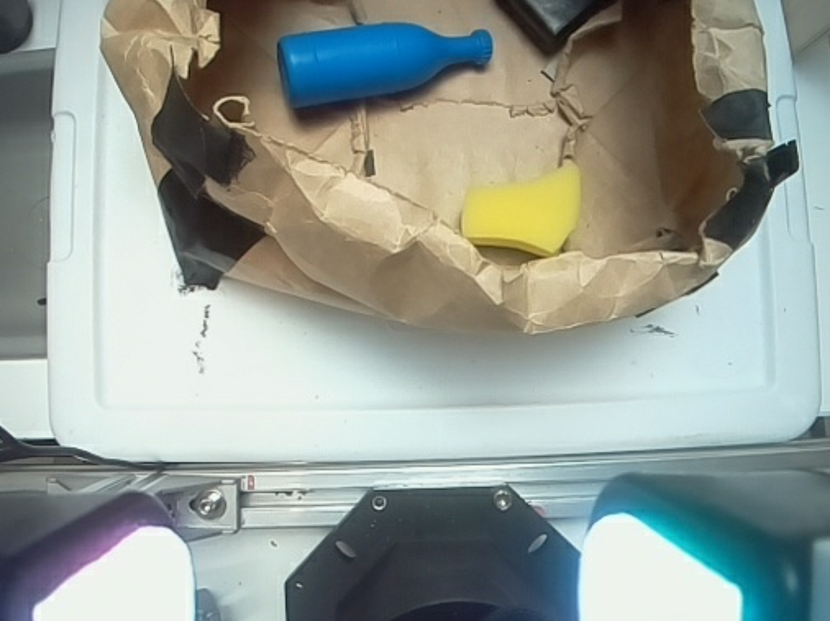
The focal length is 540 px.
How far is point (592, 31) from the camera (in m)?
0.279
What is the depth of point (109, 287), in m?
0.287
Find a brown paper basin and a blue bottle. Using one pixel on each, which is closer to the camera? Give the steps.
Brown paper basin: pixel (363, 212), depth ≈ 16.8 cm
Blue bottle: pixel (381, 63), depth ≈ 25.9 cm
Depths: 16.8 < 25.9
Answer: brown paper basin
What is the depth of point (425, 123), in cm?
28.7
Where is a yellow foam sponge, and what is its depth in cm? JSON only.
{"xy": [524, 212], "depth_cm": 25.5}
